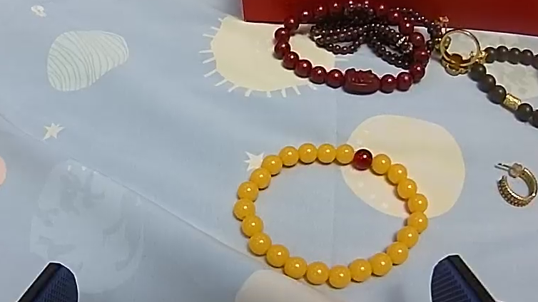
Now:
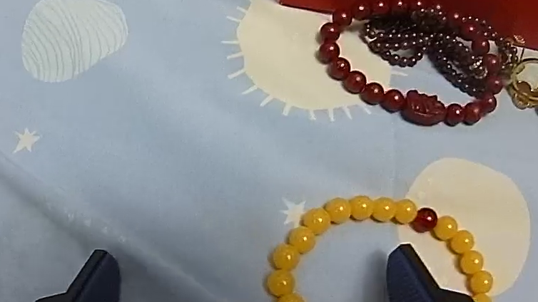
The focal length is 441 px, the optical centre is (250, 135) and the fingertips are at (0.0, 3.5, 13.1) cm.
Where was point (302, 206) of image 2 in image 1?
[261, 156]
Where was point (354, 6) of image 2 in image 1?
[301, 13]
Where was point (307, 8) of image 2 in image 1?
[267, 22]
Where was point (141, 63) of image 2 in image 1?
[138, 72]
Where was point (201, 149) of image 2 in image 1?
[183, 125]
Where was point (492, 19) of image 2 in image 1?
[420, 7]
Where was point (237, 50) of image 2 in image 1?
[210, 56]
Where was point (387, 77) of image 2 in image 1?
[330, 63]
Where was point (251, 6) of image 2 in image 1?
[222, 25]
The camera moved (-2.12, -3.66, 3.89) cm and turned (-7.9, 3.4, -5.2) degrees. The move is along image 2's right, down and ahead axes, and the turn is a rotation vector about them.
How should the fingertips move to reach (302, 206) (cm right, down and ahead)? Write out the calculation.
Same point in image 1: (261, 156)
Lens distortion: small
Corrected for the turn = (261, 156) rotated by (7.9, -3.4, 5.2) degrees = (236, 95)
Shift in y = 95 - 206 = -111 px
Pixels from centre = 95 - 135 = -40 px
Depth = (focal length * move down - pixels from centre * move ahead) / shift = (441 * (-3.66) - (-40) * 3.89) / (-111) = (-1614.06 - (-155.6)) / (-111) = -1458.46 / (-111) = 13.1 cm
Right of the camera = (x - centre x) * depth / focal length = (302 - 250) * 13.1 / 441 = 1.5 cm
Down from the camera = (y - centre y) * depth / focal length = (206 - 135) * 13.1 / 441 = 2.1 cm
From the fingertips = (right, down, depth) - fingertips = (1.5, 2.1, 13.1) - (0.0, 3.5, 13.1) = (1.5, -1.4, 0.0) cm
Between the fingers? maybe
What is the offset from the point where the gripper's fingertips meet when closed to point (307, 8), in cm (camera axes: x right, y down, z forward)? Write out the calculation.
Same point in image 1: (267, 22)
Lens distortion: small
Corrected for the turn = (267, 22) rotated by (7.9, -3.4, 5.2) degrees = (254, -44)
Shift in x = 254 - 307 = -53 px
Pixels from centre = 254 - 250 = 4 px
Depth = (focal length * move right - pixels from centre * move ahead) / shift = (441 * (-2.12) - 4 * 3.89) / (-53) = (-934.92 - 15.56) / (-53) = -950.48 / (-53) = 17.9 cm
Right of the camera ≈ 2.4 cm
Down from the camera ≈ -5.3 cm
From the fingertips = (right, down, depth) - fingertips = (2.4, -5.3, 17.9) - (0.0, 3.5, 13.1) = (2.4, -8.8, 4.8) cm
Between the fingers? no
